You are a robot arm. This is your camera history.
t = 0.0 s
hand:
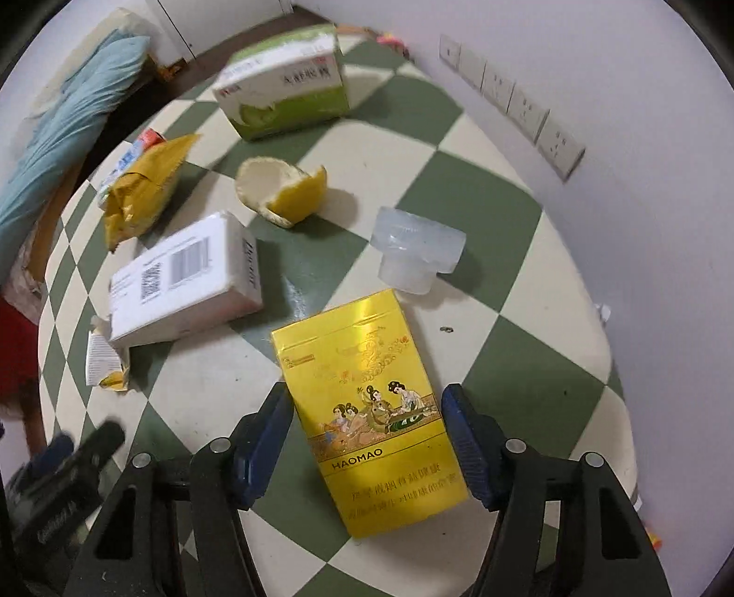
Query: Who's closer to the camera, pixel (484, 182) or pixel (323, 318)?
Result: Pixel (323, 318)
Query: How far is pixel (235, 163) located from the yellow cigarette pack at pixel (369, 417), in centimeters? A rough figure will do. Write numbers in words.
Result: Twenty-two centimetres
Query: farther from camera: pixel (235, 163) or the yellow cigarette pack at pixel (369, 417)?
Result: Pixel (235, 163)
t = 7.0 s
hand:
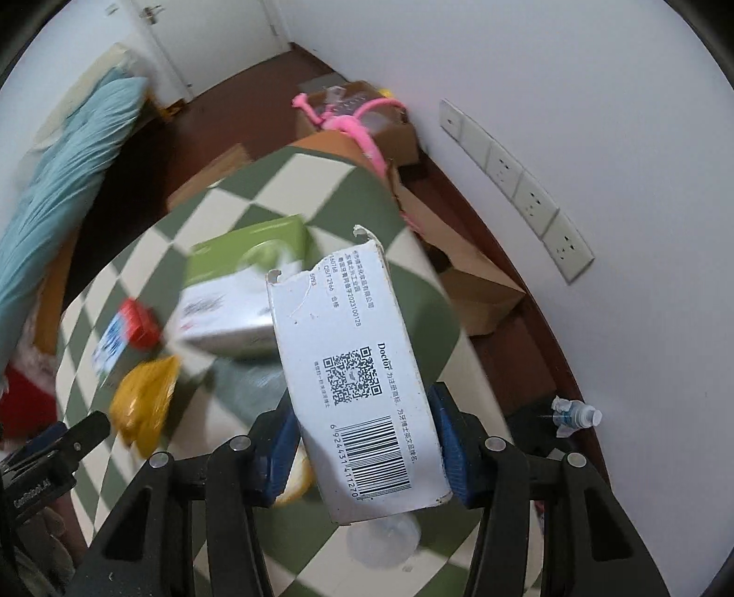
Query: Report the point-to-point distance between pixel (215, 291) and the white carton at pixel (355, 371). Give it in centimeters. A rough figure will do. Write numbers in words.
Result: Fifteen centimetres
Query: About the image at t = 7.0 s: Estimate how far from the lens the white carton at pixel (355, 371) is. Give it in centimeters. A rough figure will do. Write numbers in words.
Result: Nine centimetres
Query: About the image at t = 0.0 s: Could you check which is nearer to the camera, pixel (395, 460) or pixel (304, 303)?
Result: Pixel (395, 460)
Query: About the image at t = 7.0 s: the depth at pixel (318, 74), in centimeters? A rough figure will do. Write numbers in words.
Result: One hundred twenty-nine centimetres
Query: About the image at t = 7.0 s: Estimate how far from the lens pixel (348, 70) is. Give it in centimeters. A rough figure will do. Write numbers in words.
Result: Eighty-six centimetres
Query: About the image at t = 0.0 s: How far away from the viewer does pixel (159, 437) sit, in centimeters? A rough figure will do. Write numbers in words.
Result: Fifteen centimetres
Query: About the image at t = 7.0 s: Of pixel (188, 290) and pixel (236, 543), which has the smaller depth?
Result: Pixel (236, 543)
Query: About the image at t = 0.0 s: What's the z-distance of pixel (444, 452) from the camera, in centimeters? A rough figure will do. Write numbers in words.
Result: Twelve centimetres
